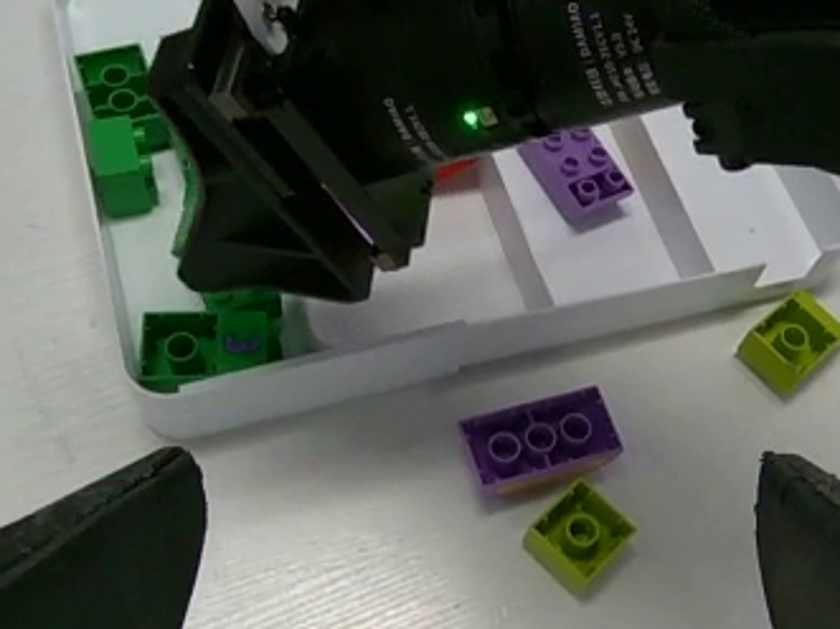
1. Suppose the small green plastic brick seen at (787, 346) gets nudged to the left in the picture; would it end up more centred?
Yes
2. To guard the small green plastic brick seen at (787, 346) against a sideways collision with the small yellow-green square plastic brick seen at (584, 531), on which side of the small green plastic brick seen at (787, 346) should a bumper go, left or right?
Left
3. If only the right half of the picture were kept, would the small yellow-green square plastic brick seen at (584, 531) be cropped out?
No
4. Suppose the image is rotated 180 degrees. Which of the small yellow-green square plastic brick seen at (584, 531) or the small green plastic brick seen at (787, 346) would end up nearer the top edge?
The small yellow-green square plastic brick
